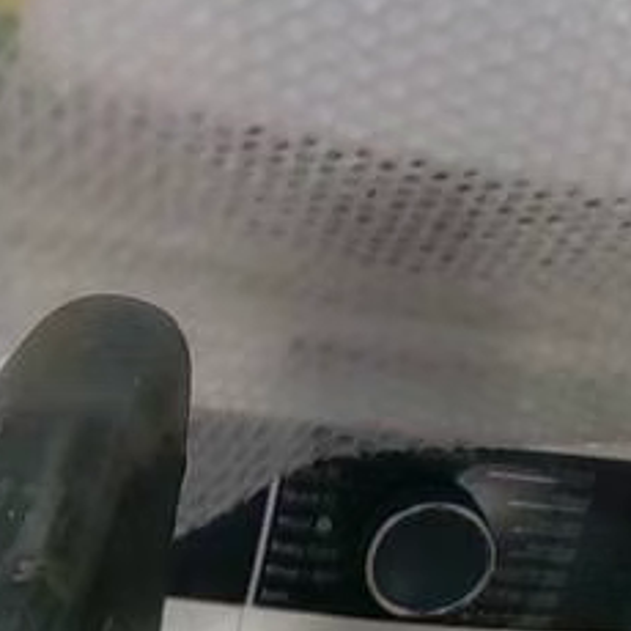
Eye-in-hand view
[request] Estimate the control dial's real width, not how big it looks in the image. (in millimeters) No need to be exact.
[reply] 48
